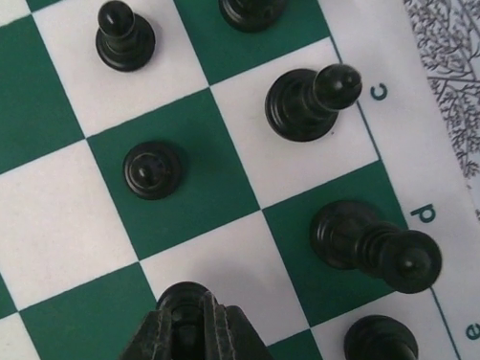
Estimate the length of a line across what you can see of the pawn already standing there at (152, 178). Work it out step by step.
Actual span ~ 1.6 cm
Edge pixels: (152, 141), (152, 199)
Span in pixels = 199 - 141 = 58 px
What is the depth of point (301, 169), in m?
0.115
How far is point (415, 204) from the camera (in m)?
0.116
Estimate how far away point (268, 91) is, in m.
0.114
